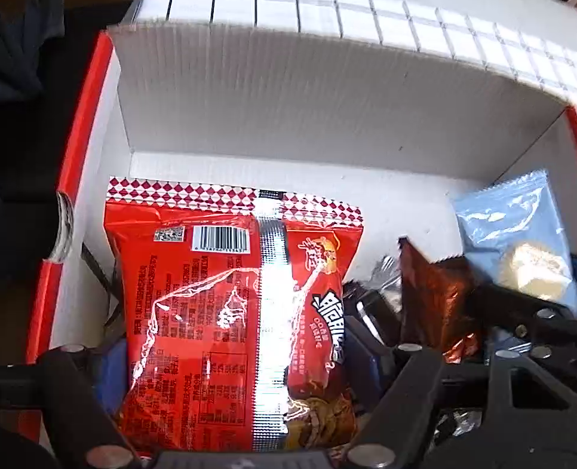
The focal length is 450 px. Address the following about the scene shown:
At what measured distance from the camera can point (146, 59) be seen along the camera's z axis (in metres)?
0.210

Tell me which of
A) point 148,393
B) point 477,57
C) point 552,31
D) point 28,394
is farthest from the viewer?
point 552,31

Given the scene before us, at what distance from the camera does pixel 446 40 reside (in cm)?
37.4

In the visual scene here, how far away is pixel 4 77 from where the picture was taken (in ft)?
1.925

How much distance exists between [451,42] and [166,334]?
0.382 metres

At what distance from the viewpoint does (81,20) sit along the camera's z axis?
730mm

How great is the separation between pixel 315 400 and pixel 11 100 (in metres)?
0.716

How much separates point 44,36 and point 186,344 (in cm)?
78.6

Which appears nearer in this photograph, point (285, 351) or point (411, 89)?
point (285, 351)

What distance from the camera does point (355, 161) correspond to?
0.954 ft

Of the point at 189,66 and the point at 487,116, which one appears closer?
the point at 189,66

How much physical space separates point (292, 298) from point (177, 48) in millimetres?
150

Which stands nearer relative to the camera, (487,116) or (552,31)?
(487,116)

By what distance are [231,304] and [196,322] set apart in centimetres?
1.0

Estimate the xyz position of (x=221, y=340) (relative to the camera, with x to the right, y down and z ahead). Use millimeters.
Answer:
(-17, 27, 113)

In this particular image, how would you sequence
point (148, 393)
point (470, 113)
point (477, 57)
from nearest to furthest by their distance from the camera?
point (148, 393) → point (470, 113) → point (477, 57)

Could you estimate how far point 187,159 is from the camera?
279 millimetres

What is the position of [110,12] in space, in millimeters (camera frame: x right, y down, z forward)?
(-345, -442, 759)

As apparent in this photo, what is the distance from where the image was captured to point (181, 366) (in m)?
0.111

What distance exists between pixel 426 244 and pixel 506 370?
0.656 ft

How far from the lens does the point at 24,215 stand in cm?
63.8

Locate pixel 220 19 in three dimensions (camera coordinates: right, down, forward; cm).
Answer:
(-5.2, -17.5, 33.2)

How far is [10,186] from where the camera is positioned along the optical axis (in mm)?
587
